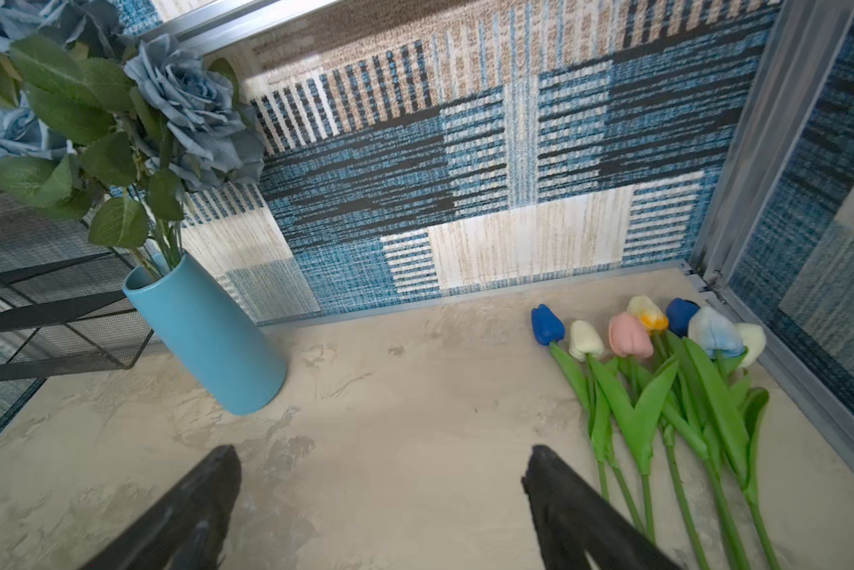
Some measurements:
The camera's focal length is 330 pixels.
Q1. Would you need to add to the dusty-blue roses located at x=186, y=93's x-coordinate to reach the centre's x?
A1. yes

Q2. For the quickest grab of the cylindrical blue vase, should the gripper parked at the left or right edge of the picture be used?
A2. left

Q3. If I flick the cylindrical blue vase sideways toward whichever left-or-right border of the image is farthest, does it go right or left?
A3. right

